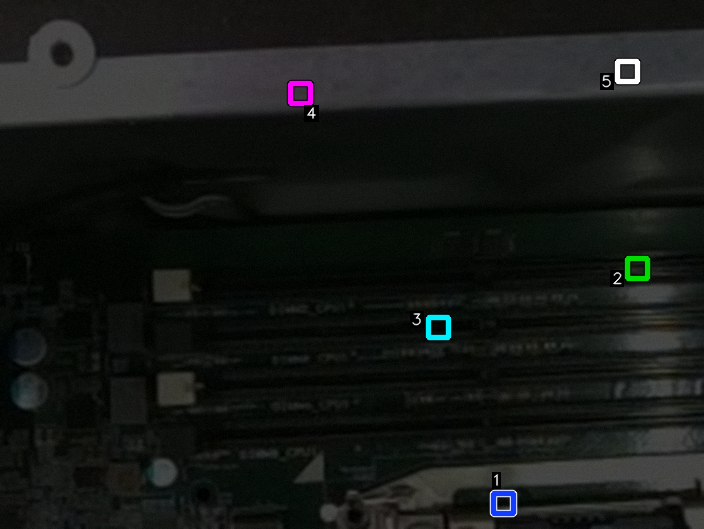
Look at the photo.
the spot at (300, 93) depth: 0.081 meters
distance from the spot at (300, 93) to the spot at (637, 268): 0.166 meters
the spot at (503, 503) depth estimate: 0.226 meters
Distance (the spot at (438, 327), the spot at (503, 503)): 0.039 meters
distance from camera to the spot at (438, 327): 0.228 meters
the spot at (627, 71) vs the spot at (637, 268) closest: The spot at (627, 71)
